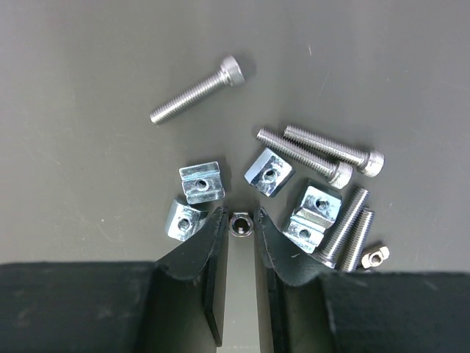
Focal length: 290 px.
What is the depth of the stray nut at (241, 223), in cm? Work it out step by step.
Physical size ~ 1.3 cm
Edge pixels: (241, 212), (241, 237)
Size in pixels = 237 - 212 = 25 px
Depth = focal length * physical size / size in pixels = 290 * 1.3 / 25 = 15.1 cm
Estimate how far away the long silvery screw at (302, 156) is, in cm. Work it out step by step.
Physical size ~ 4.8 cm
Edge pixels: (257, 134), (349, 180)
Size in pixels = sqrt((349 - 257)**2 + (180 - 134)**2) = 103 px
Depth = focal length * physical size / size in pixels = 290 * 4.8 / 103 = 13.5 cm
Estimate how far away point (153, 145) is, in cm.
14.3
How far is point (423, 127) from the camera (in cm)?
13.7
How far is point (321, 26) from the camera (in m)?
0.127
